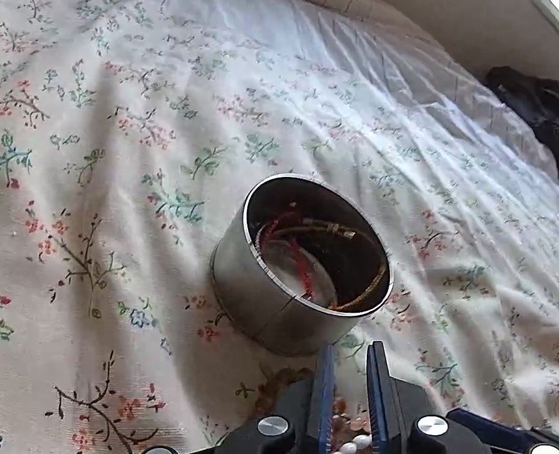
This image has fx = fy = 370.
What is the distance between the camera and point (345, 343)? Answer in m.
0.23 m.
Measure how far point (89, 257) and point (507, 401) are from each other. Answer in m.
0.30 m.
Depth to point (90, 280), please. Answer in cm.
18 cm.
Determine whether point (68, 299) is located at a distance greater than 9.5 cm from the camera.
Yes.
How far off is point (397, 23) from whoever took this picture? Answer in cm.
82 cm.
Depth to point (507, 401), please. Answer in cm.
22 cm.
